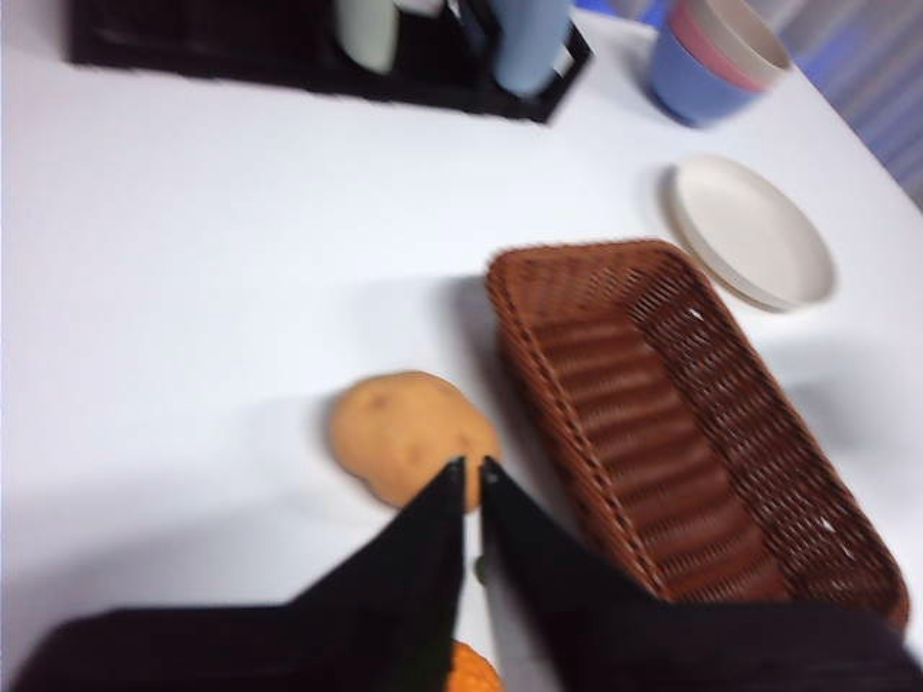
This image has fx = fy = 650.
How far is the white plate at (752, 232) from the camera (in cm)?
64.3
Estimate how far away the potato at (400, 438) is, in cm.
33.4
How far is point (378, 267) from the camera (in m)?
0.444
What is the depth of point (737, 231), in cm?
68.2
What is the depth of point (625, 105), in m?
0.738
